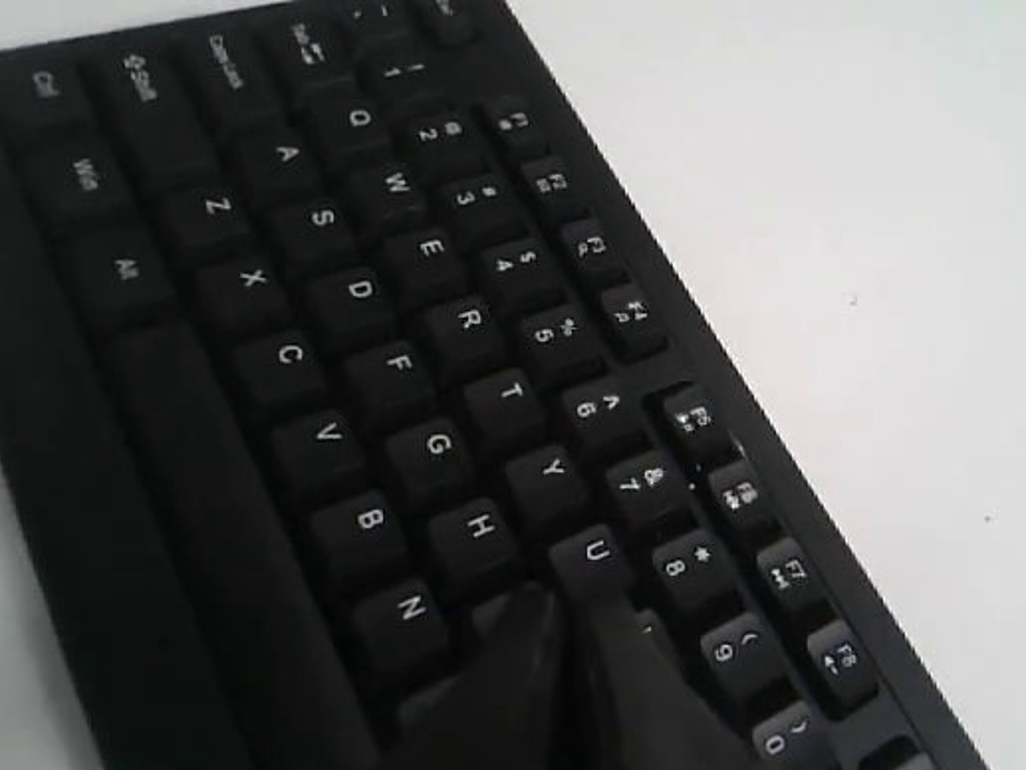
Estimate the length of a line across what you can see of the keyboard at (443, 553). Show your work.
Physical size ≈ 14.8 cm
Edges: (105, 765), (735, 372)
Size in the image = √((735 − 105)² + (765 − 372)²) = 743 px
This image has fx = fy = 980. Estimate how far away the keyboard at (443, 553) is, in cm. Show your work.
Depth = focal length × physical size / size in the image = 980 × 14.8 / 743 = 19.5 cm
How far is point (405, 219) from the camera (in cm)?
21.7
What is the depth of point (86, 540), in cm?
17.4
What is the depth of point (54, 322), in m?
0.188
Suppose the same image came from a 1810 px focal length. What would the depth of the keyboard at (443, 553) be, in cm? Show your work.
Depth = focal length × physical size / size in the image = 1810 × 14.8 / 743 = 36.1 cm
